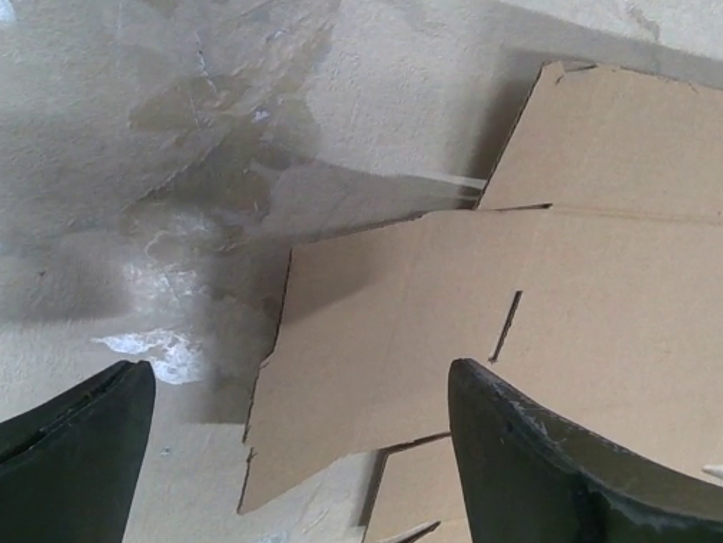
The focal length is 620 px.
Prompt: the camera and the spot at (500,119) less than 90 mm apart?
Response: no

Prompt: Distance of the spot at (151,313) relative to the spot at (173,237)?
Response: approximately 23 mm

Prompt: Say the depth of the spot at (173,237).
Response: approximately 159 mm

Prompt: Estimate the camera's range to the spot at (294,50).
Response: approximately 152 mm

